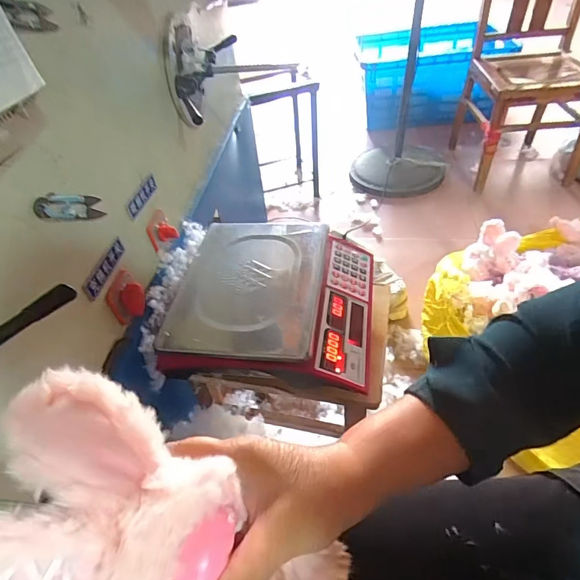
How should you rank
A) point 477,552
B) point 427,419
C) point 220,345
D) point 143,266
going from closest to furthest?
point 427,419, point 477,552, point 220,345, point 143,266

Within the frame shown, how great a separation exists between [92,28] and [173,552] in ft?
1.887

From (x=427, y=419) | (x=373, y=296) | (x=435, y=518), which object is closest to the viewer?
(x=427, y=419)

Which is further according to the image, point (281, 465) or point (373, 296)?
point (373, 296)

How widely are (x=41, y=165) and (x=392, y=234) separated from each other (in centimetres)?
131.4

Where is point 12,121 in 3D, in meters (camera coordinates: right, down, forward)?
(-0.262, -0.160, 0.377)

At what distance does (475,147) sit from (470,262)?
103.7 cm

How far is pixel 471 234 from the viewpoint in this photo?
1619 mm

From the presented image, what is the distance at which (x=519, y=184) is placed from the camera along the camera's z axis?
182.7 cm

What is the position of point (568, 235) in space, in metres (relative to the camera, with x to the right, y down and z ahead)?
(0.926, -0.182, 1.324)

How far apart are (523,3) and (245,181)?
1428mm

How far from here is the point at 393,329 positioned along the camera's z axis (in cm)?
118.3

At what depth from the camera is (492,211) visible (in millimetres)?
1757

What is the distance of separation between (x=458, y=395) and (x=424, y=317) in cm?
89.8

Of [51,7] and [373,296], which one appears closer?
[51,7]

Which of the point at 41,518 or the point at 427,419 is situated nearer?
the point at 41,518

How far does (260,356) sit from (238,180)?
1.115 m

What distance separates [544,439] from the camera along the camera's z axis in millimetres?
306

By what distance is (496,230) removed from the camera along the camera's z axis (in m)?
1.219

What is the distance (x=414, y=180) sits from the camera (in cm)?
173.3

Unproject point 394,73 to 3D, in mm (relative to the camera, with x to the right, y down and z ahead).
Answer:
(493, -1023, 1880)

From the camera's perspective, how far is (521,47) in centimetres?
172.9

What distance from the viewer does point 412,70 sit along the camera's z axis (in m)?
1.764
